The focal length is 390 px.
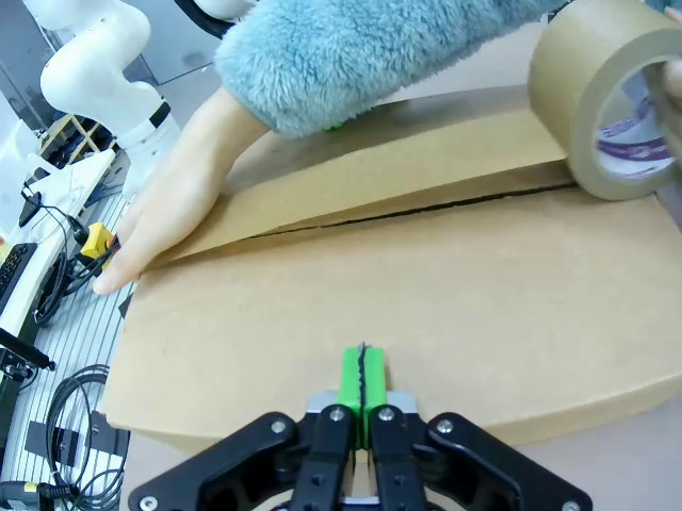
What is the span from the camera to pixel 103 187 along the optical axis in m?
0.871

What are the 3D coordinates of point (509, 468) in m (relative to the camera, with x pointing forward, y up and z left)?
(0.077, -0.048, -0.042)

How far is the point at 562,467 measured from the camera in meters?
0.190

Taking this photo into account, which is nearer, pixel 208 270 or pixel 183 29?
pixel 208 270

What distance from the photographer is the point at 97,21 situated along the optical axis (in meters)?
0.442

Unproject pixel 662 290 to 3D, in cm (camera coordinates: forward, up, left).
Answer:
(13.1, -1.1, -15.3)

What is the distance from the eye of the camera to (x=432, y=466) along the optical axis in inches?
3.72

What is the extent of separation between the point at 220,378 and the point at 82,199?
0.812 meters

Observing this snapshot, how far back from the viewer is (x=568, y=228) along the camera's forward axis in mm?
175

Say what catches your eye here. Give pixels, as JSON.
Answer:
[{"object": "tape roll", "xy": [602, 101]}]

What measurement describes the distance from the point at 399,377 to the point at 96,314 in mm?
652

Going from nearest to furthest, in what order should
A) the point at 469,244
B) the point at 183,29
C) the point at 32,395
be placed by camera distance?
the point at 469,244, the point at 32,395, the point at 183,29

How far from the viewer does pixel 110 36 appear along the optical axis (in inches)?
17.96

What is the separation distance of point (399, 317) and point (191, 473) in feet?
0.377

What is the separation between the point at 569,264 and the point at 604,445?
0.135 m

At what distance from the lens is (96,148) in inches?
91.96

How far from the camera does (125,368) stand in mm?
204

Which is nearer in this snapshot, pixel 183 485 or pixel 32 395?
pixel 183 485
